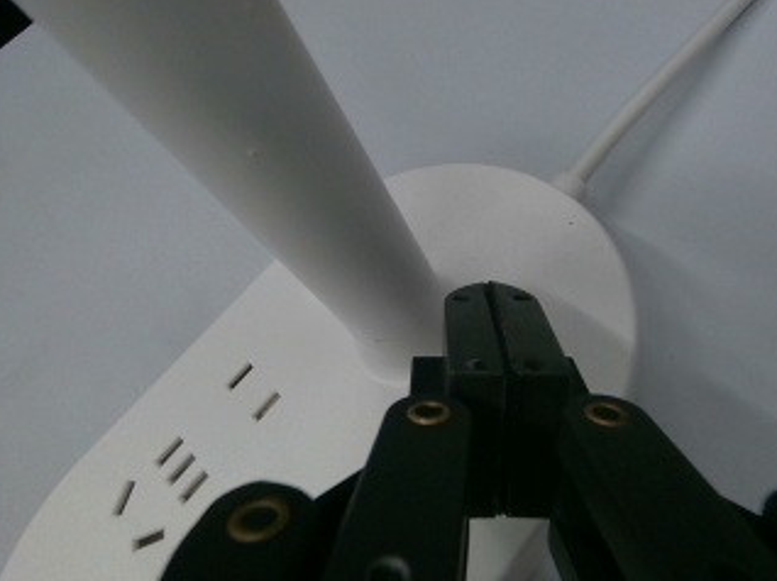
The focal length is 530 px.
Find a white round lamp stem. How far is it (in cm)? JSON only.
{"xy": [201, 62], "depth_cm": 5.6}
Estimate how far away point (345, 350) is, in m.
0.129
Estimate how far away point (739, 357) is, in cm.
13.0
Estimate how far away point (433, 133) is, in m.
0.201
